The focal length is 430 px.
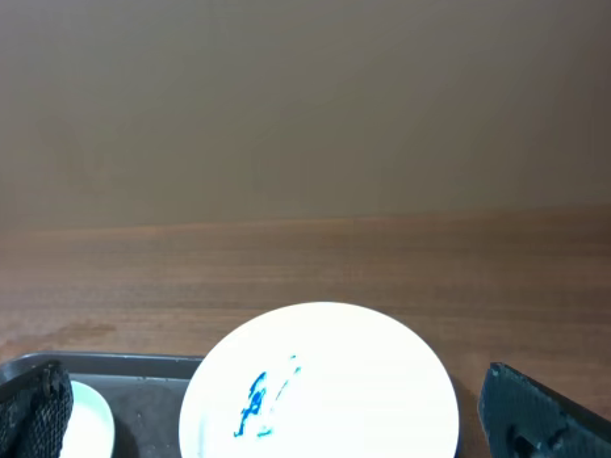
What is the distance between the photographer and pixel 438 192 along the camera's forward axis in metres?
0.593

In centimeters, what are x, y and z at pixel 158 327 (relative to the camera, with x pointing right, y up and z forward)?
(-15.3, -10.2, 43.2)

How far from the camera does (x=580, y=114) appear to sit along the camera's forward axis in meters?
0.524

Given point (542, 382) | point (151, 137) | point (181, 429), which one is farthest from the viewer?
point (151, 137)

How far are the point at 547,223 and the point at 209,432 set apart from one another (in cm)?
45.5

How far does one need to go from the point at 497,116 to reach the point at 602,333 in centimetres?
28.8

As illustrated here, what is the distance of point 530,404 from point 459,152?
527mm

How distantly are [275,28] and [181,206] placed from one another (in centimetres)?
30.1

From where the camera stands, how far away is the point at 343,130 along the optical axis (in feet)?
1.881

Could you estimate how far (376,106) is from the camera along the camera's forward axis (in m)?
0.553

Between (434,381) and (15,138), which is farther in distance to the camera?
(15,138)

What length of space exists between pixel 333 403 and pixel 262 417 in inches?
2.00

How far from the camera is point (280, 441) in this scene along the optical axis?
28.1cm

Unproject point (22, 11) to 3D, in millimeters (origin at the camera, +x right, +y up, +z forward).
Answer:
(-394, 305, 560)

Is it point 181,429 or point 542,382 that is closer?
point 181,429

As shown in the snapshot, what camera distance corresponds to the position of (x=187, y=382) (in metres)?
0.351

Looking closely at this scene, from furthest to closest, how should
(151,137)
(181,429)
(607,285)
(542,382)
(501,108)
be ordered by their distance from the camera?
(151,137) > (501,108) > (607,285) > (542,382) > (181,429)

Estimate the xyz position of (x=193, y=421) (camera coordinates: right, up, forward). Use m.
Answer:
(-0.077, -0.133, 0.288)

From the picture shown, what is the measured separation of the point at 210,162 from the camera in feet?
2.043

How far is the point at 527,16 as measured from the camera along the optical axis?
48.5 cm

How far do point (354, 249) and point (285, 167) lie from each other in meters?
0.164

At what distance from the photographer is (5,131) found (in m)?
0.652

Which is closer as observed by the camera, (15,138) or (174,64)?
(174,64)
